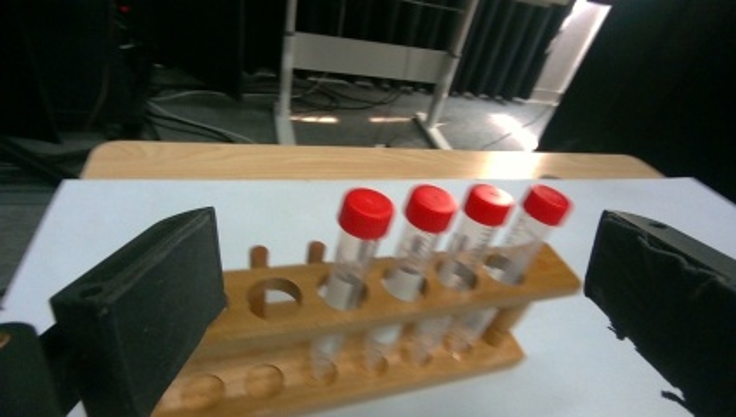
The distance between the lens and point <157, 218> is 29 centimeters.
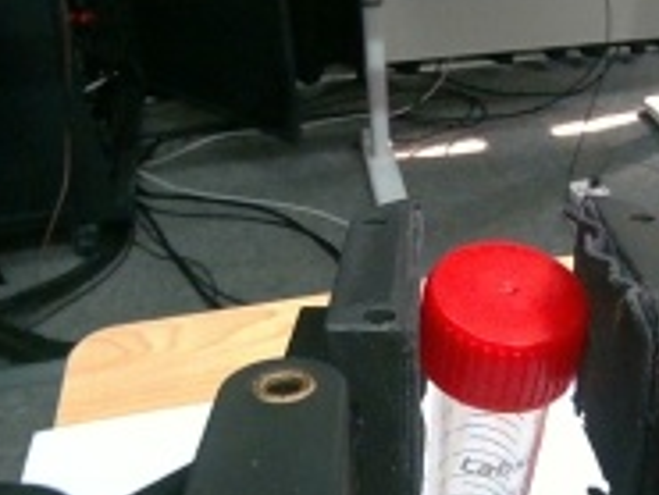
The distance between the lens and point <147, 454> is 37 centimeters.
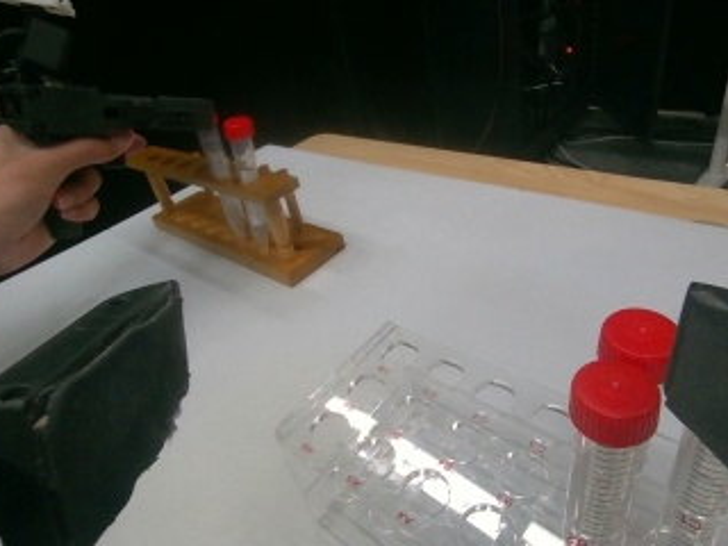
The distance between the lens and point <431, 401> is 20 centimeters.
